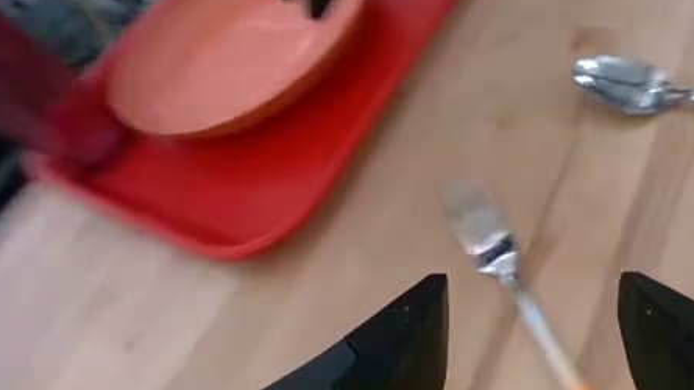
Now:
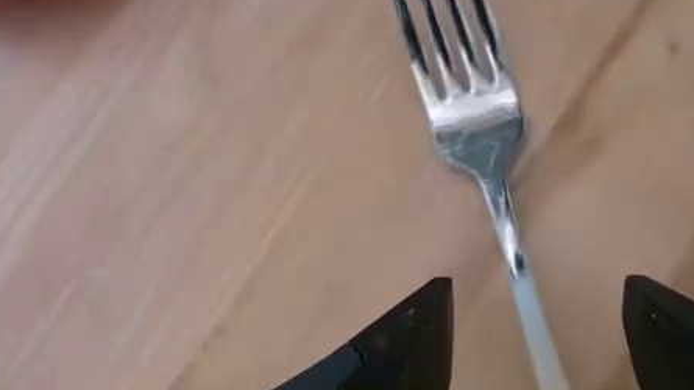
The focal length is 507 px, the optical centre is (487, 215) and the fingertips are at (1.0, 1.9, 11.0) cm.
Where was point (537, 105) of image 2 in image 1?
[520, 233]
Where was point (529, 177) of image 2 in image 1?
[523, 268]
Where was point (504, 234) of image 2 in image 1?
[516, 299]
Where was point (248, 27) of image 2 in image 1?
[381, 234]
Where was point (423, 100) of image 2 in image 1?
[462, 246]
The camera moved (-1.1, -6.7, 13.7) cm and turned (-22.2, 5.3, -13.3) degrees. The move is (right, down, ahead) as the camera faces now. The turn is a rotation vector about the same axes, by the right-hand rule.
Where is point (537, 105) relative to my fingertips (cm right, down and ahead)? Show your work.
In image 1: (520, 233)
Lens distortion: small
Without the rotation = (520, 233) rotated by (22.2, -5.3, 13.3) degrees = (492, 33)
Shift in y = 33 - 105 = -72 px
Pixels from centre = 33 - 215 = -182 px
Depth = (focal length * move down - pixels from centre * move ahead) / shift = (507 * (-6.7) - (-182) * 13.7) / (-72) = (-3396.9 - (-2493.4)) / (-72) = -903.5 / (-72) = 12.5 cm
Right of the camera = (x - centre x) * depth / focal length = (537 - 487) * 12.5 / 507 = 1.2 cm
Down from the camera = (y - centre y) * depth / focal length = (105 - 215) * 12.5 / 507 = -2.7 cm
From the fingertips = (right, down, depth) - fingertips = (1.2, -2.7, 12.5) - (1.0, 1.9, 11.0) = (0.2, -4.6, 1.5) cm
Between the fingers? no
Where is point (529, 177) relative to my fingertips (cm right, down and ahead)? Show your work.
In image 1: (523, 268)
Lens distortion: small
Without the rotation = (523, 268) rotated by (22.2, -5.3, 13.3) degrees = (486, 71)
Shift in y = 71 - 177 = -106 px
Pixels from centre = 71 - 215 = -144 px
Depth = (focal length * move down - pixels from centre * move ahead) / shift = (507 * (-6.7) - (-144) * 13.7) / (-106) = (-3396.9 - (-1972.8)) / (-106) = -1424.1 / (-106) = 13.4 cm
Right of the camera = (x - centre x) * depth / focal length = (529 - 487) * 13.4 / 507 = 1.1 cm
Down from the camera = (y - centre y) * depth / focal length = (177 - 215) * 13.4 / 507 = -1.0 cm
From the fingertips = (right, down, depth) - fingertips = (1.1, -1.0, 13.4) - (1.0, 1.9, 11.0) = (0.1, -2.9, 2.4) cm
Between the fingers? no
